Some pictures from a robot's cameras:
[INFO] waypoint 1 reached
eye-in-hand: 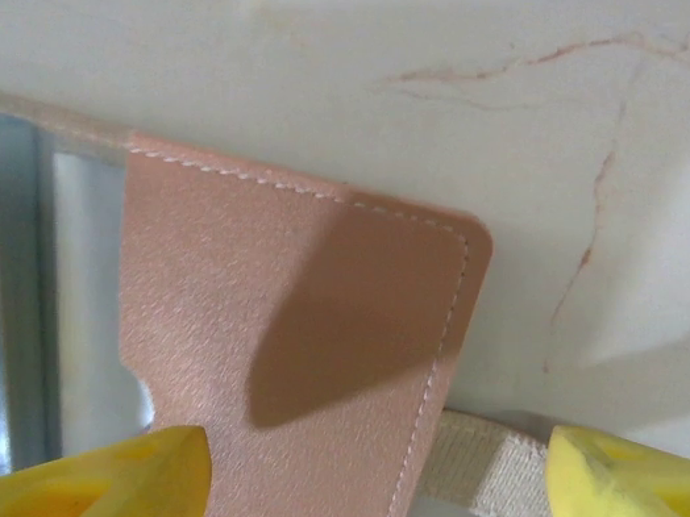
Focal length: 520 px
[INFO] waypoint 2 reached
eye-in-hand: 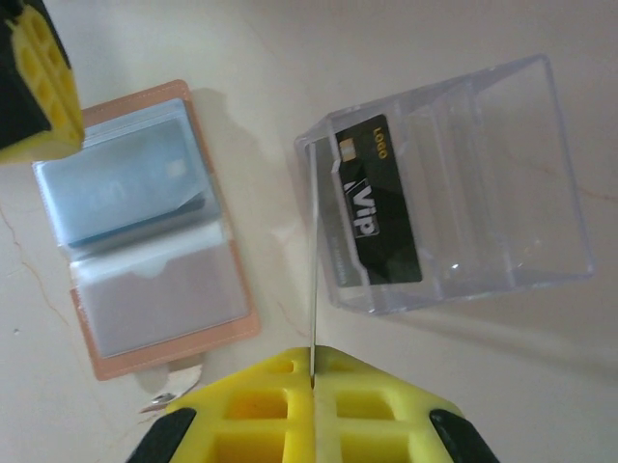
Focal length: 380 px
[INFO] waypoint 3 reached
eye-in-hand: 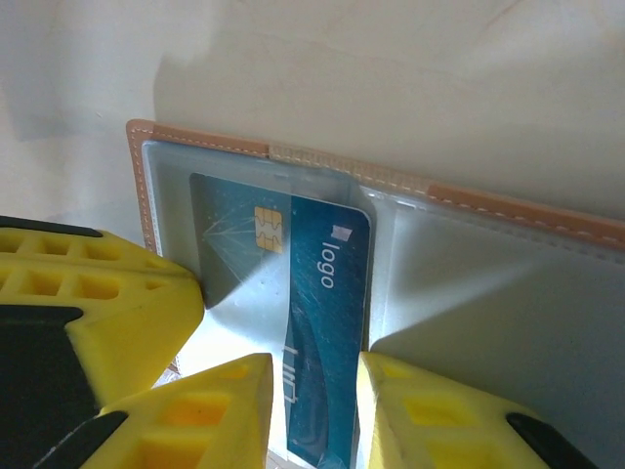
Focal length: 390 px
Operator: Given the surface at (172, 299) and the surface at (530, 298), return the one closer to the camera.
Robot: The surface at (530, 298).
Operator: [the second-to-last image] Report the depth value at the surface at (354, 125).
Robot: It's about 19.6 centimeters away.
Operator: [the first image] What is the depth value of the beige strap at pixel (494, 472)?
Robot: Maybe 10.5 centimeters.
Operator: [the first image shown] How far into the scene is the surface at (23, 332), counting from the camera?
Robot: 9.7 centimeters from the camera.
